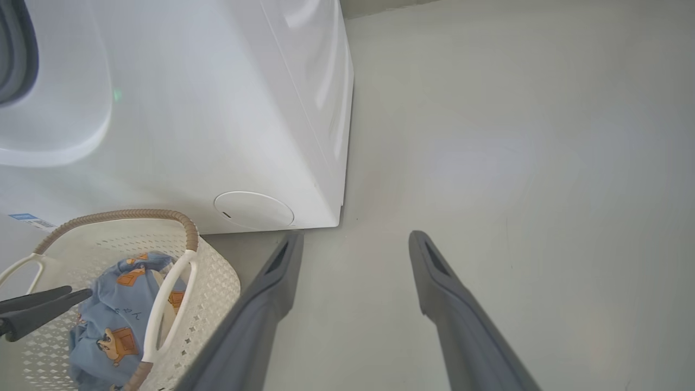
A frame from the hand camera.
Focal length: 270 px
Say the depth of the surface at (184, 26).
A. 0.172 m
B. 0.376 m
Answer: A
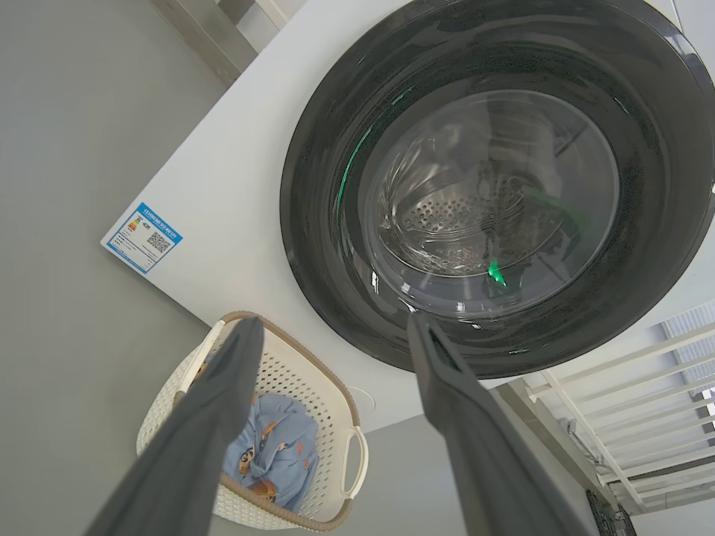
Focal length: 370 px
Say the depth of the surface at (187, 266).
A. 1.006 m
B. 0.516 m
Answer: B
